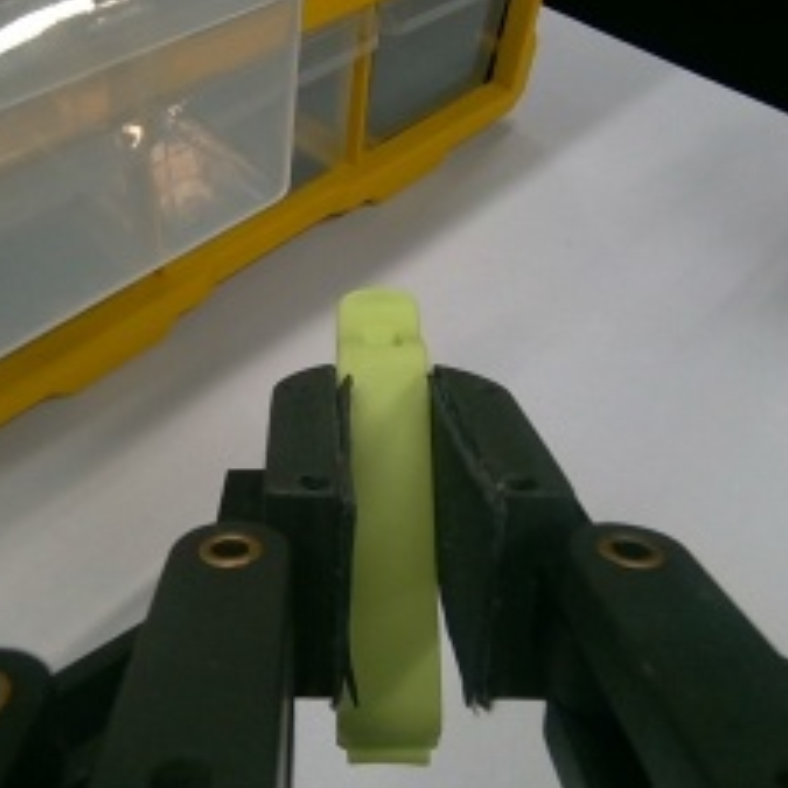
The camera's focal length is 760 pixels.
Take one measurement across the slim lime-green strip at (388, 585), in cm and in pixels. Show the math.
Actual span ≈ 5.6 cm
Edges: (388, 292), (388, 761)
Span in pixels = 761 - 292 = 469 px
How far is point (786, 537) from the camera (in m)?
0.291
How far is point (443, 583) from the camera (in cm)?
8.7
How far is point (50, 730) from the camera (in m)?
0.059
